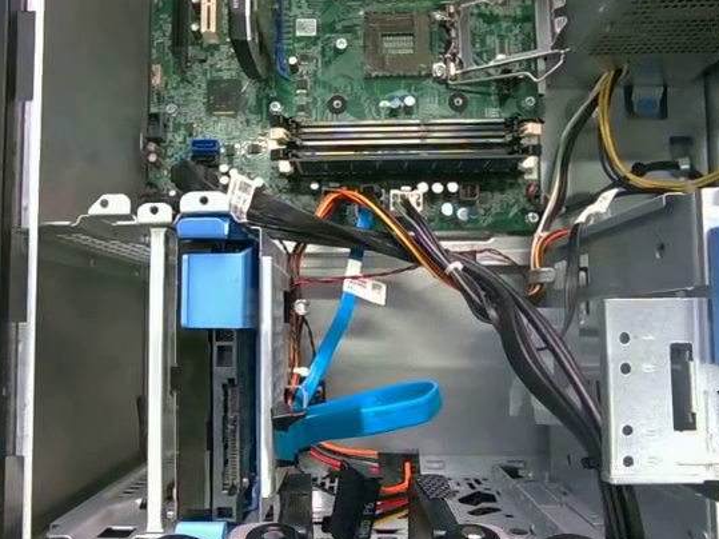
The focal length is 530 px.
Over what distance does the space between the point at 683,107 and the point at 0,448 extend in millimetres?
406

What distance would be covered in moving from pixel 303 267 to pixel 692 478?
8.97 inches

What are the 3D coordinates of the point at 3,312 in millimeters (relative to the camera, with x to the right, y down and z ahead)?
(-118, 14, 167)

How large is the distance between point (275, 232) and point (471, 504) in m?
0.174

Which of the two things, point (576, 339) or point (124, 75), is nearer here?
point (576, 339)

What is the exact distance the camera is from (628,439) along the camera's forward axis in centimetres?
17.5

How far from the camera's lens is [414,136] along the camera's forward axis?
32.6cm

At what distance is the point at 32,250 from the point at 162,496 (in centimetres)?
9.7

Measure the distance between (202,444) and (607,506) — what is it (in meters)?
0.149

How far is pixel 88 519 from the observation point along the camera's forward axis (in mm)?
194

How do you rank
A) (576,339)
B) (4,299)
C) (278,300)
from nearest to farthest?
(4,299) → (278,300) → (576,339)

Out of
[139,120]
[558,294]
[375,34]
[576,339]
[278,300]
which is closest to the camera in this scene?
[278,300]

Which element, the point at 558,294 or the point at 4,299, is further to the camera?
the point at 558,294

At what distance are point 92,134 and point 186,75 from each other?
0.106m

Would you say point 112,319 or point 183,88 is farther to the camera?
point 183,88

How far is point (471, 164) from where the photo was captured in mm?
313

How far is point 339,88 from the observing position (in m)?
0.338

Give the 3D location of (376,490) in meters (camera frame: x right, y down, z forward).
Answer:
(0.005, 0.065, 0.152)

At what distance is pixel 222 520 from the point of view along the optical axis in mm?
176

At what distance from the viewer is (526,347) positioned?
8.87 inches

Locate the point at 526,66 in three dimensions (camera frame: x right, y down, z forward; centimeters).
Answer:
(9.9, -12.1, 32.7)

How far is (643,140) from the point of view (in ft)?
1.137

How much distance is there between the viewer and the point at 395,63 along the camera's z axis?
338 millimetres
